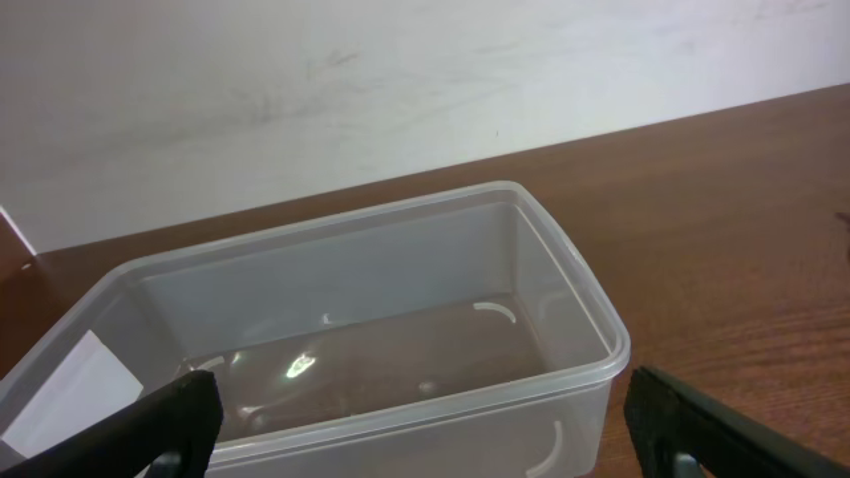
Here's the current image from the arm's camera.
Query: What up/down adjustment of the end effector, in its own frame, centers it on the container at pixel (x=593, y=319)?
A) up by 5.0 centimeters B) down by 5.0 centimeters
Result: B
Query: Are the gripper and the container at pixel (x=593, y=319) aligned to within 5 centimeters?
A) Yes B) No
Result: B
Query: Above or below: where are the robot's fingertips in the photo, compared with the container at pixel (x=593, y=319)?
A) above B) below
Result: B
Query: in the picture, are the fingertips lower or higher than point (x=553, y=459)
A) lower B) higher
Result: B
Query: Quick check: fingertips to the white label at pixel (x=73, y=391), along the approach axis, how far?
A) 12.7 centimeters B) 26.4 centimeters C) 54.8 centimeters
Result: A
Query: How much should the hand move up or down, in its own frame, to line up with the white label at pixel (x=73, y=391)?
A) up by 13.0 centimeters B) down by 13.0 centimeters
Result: B
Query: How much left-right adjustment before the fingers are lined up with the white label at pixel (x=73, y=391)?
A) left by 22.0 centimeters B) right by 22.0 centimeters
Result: A
